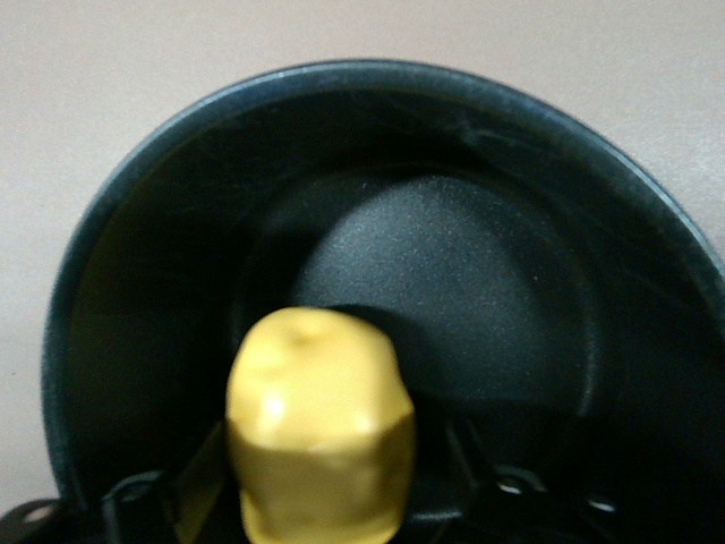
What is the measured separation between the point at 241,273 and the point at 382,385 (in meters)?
0.08

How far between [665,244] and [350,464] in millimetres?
98

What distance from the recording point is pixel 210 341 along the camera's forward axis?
171 mm

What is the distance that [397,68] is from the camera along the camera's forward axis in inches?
3.31

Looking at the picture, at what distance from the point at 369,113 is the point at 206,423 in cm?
11.4

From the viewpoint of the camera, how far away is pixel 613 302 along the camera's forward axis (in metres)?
0.15

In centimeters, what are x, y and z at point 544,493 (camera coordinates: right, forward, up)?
(4.4, 10.8, -5.5)

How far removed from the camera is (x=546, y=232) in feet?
0.51

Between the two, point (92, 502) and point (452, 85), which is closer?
point (452, 85)

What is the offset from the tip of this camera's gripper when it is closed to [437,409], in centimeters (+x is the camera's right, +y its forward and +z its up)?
(4.0, 1.0, 0.6)

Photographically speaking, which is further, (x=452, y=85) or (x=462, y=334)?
(x=462, y=334)

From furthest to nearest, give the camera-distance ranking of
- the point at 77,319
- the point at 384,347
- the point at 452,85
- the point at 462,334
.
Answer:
the point at 462,334
the point at 384,347
the point at 77,319
the point at 452,85

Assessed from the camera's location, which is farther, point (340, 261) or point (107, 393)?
point (340, 261)

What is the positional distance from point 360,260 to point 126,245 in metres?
0.08

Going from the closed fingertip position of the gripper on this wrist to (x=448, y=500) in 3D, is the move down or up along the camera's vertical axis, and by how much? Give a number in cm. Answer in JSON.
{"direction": "down", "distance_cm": 3.3}

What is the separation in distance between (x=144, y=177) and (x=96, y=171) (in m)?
0.13

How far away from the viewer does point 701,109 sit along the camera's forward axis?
148mm

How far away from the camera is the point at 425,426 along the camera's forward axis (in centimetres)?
17.6

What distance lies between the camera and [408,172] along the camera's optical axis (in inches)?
6.47

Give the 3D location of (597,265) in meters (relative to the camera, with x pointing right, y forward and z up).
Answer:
(0.078, 0.147, 0.003)

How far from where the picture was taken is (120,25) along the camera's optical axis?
0.20m

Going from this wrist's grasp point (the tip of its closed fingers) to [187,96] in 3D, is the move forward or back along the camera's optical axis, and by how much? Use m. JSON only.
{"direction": "forward", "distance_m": 0.031}

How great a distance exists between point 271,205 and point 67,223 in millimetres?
127

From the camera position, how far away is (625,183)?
0.08 m

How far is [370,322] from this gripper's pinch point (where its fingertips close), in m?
0.04

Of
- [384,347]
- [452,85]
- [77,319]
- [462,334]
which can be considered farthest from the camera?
[462,334]

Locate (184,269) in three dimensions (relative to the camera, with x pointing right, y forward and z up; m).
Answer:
(-0.061, 0.148, 0.002)
